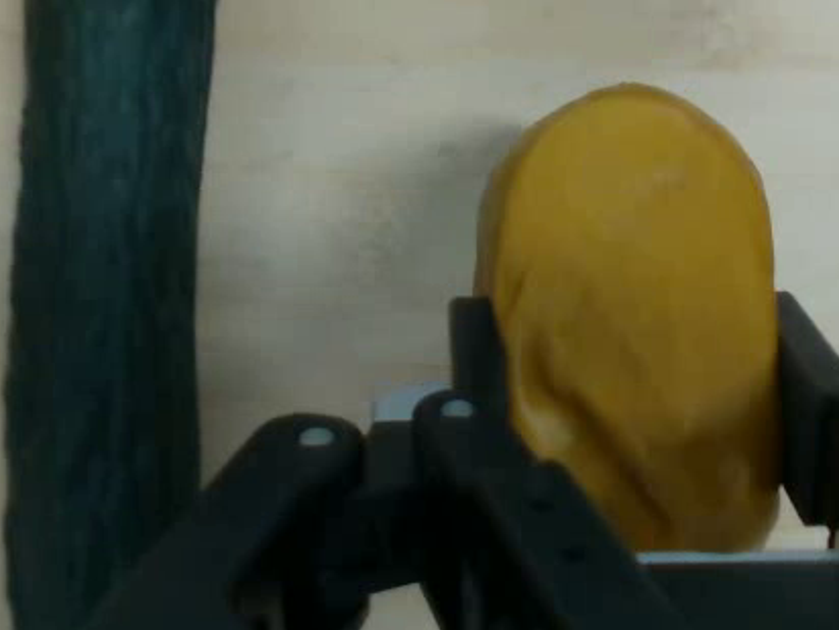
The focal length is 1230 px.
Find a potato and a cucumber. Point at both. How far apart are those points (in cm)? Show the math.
Potato: at (638, 304), depth: about 17.2 cm
Cucumber: at (119, 202), depth: about 23.4 cm
Difference in the image plane: about 8.9 cm
Depth difference = 23.4 - 17.2 = 6.2 cm
Straight-line distance = sqrt(difference in the image plane^2 + depth difference^2) = sqrt(8.9^2 + 6.2^2) = 10.8 cm
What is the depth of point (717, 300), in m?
0.174
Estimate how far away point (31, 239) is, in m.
0.237
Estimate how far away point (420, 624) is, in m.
0.248
